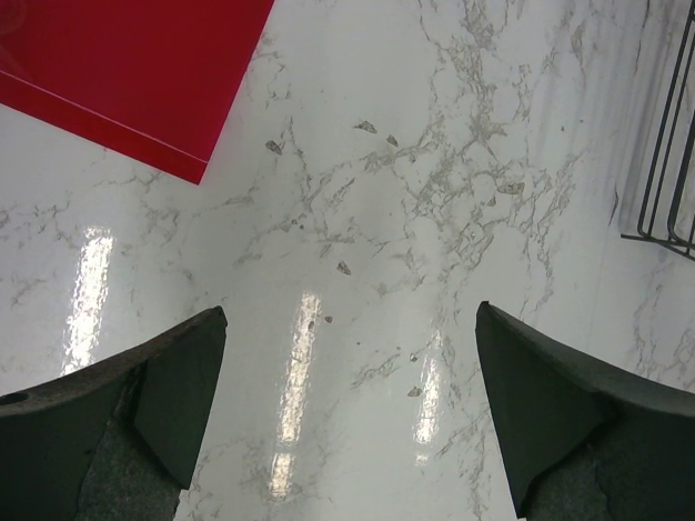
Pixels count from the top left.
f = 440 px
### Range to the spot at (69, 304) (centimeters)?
22.2 centimeters.

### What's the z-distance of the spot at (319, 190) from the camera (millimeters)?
270 millimeters.

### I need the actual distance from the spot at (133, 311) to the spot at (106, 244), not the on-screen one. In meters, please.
0.038 meters.

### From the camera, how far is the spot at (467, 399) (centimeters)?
32.4 centimeters.

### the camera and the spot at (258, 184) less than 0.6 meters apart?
Yes.

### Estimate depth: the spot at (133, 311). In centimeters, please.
23.4 centimeters.

